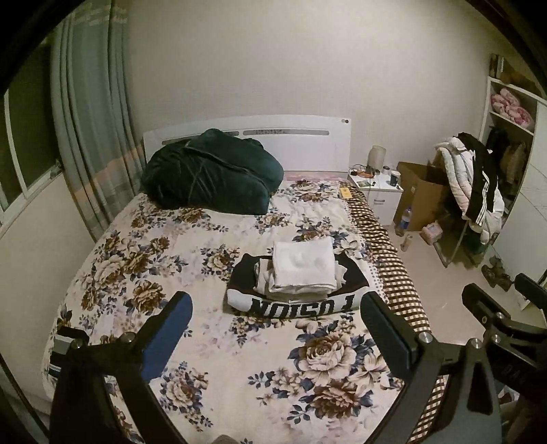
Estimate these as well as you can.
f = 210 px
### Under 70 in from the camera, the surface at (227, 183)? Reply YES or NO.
YES

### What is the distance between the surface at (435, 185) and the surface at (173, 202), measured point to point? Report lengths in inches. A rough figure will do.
roughly 81 in

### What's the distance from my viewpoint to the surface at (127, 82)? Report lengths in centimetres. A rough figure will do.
Looks like 110 cm.

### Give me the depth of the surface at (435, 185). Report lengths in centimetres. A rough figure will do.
That's 142 cm.

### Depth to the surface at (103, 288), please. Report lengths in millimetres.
Close to 716 mm.

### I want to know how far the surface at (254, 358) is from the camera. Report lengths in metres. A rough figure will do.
About 0.57 m from the camera.

